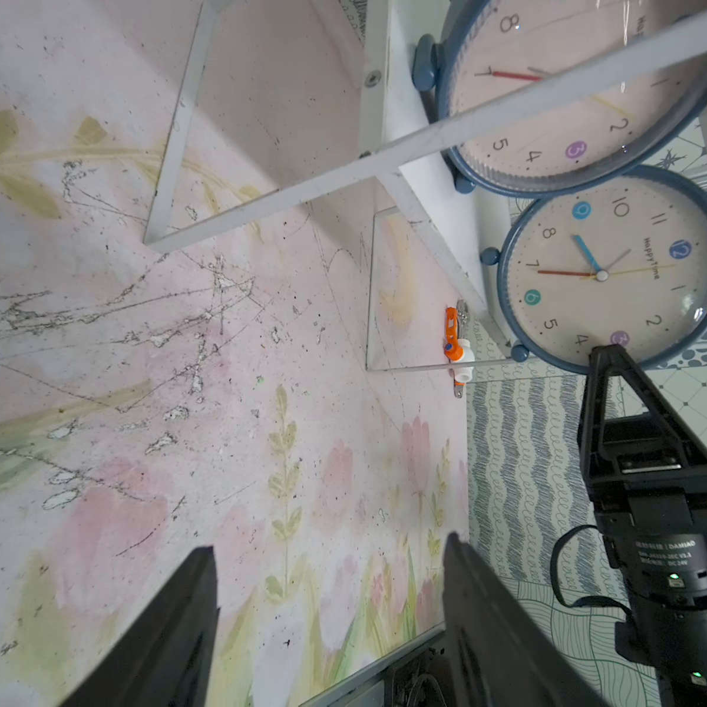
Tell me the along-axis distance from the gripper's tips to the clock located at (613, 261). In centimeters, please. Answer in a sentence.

The fingertips would draw even with the clock located at (613, 261) after a forward move of 18.5 centimeters.

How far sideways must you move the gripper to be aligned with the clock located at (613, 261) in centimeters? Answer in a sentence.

The lateral offset of the clock located at (613, 261) from the gripper fingertips is 17.9 centimeters to the right.

